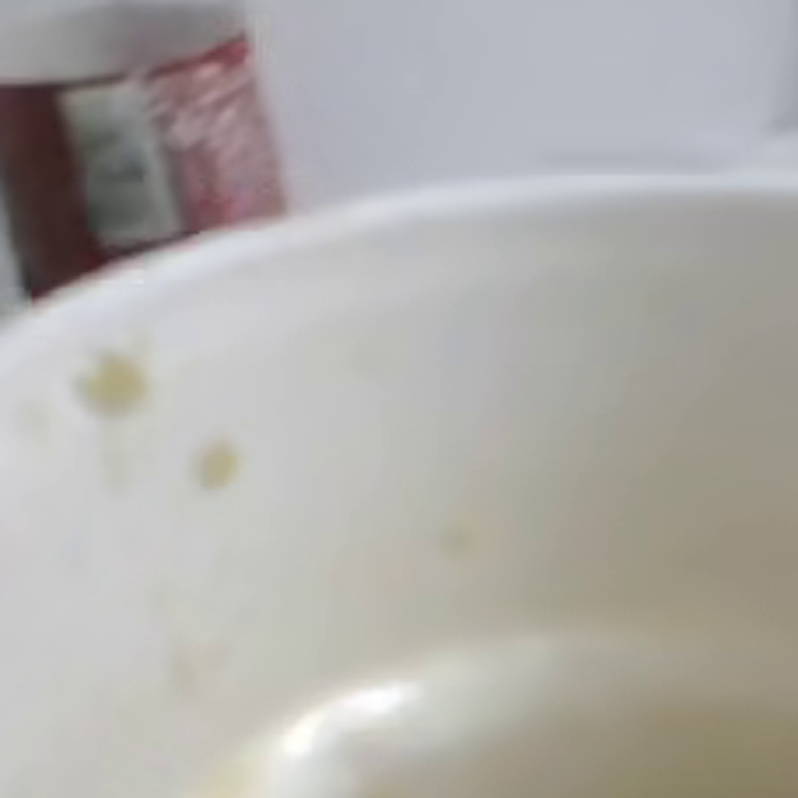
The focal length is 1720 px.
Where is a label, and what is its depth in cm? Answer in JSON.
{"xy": [124, 162], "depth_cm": 35.4}
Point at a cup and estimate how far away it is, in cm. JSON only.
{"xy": [512, 582], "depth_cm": 9.6}
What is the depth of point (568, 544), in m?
0.097
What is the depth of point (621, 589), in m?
0.098
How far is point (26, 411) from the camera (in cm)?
7.3
